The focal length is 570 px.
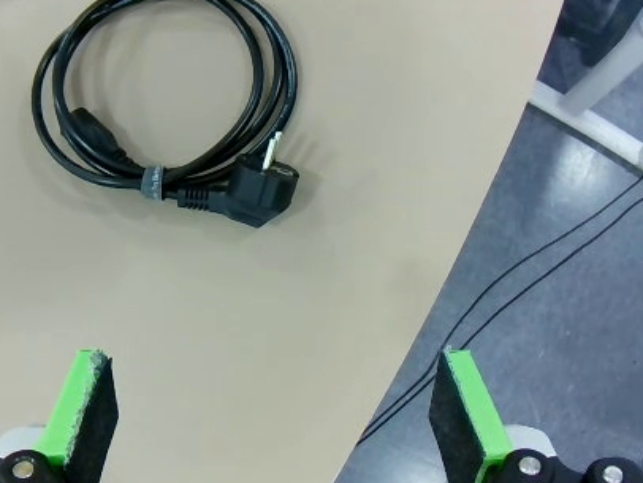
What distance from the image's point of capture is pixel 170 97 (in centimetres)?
34.7

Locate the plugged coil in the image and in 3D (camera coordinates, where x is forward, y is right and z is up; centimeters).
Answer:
[255,192], at (31.3, -3.6, 2.7)

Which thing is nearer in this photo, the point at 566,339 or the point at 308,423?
the point at 308,423

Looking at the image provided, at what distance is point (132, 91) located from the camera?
0.348 metres

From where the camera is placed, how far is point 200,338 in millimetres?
330

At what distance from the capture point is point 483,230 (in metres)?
1.234

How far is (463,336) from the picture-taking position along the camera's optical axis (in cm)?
121.5

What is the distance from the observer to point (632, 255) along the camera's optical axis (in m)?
1.218

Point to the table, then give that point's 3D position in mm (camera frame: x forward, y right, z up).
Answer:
(380, 15), at (352, 41, 146)

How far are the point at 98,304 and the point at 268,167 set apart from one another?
0.135m

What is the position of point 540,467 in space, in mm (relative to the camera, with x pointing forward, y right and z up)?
(95, 41, -42)

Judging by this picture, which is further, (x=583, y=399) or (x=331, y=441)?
(x=583, y=399)

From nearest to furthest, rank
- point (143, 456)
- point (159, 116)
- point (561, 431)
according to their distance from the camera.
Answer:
1. point (143, 456)
2. point (159, 116)
3. point (561, 431)

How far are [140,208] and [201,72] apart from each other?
95 mm

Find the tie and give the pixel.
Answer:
(154, 182)

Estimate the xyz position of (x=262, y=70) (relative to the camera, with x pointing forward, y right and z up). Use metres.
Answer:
(0.342, -0.035, 0.105)

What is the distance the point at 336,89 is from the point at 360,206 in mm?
75

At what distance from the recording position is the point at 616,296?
3.970 ft

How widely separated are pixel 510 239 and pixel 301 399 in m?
1.006

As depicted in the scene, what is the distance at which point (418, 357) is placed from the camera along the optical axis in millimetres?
1216
